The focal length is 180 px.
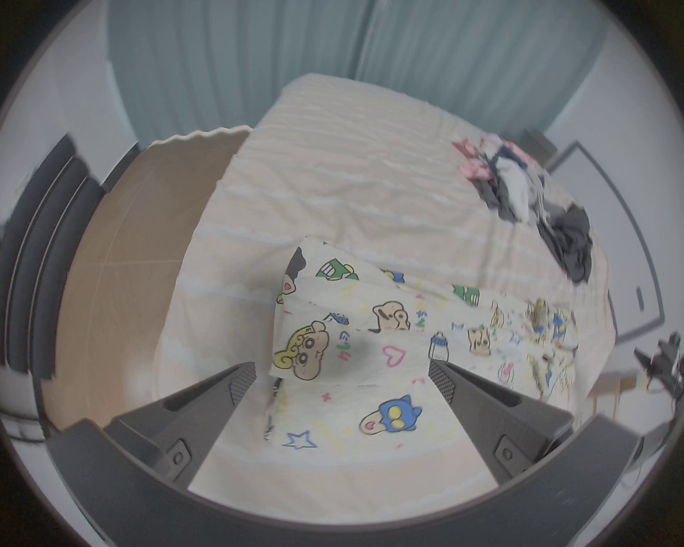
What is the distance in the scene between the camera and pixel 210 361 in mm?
148

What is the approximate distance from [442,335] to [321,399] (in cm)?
14.1

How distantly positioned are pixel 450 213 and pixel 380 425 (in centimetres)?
34.0

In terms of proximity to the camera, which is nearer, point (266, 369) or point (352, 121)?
point (266, 369)

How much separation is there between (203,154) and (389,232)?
4.307 ft

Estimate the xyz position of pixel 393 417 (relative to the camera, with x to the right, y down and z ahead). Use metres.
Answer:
(0.047, 0.132, 0.138)

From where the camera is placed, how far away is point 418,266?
23.8cm

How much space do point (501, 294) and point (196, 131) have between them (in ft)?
6.03

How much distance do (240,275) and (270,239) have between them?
0.06 metres

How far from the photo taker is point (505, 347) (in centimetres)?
18.5

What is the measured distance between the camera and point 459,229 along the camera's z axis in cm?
28.8

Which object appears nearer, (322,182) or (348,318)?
(348,318)

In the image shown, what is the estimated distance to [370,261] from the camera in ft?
0.75

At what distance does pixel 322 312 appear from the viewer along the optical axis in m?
0.17

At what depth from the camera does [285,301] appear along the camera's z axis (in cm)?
17.0

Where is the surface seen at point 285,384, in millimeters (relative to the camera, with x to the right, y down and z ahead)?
(-49, 96, 142)

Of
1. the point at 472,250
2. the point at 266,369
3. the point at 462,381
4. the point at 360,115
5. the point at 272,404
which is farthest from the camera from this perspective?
the point at 360,115

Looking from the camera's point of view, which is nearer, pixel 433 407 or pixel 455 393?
pixel 455 393

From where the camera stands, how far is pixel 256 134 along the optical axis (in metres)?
0.32

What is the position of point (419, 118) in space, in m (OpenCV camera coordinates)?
(0.288, -0.574, 0.527)

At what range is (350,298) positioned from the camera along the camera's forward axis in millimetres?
189

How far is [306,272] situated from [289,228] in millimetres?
72

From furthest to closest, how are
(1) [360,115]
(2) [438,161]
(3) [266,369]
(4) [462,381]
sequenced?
(1) [360,115], (2) [438,161], (3) [266,369], (4) [462,381]
